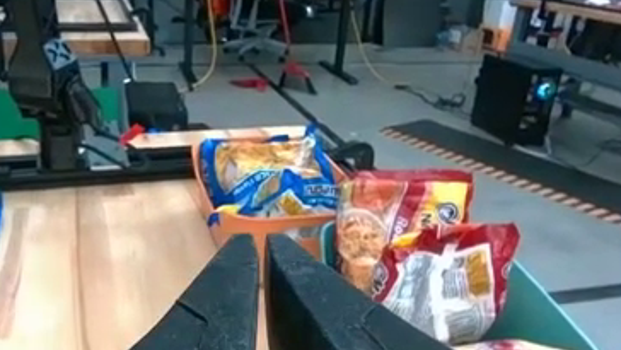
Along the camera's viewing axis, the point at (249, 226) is 0.481 meters out.
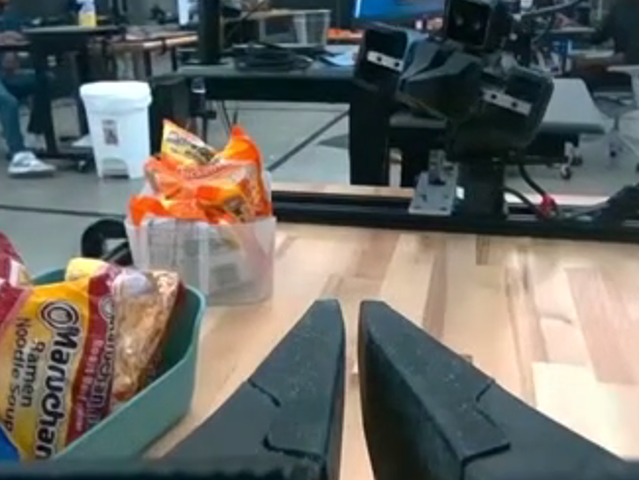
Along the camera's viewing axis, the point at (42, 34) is 4.030 meters out.
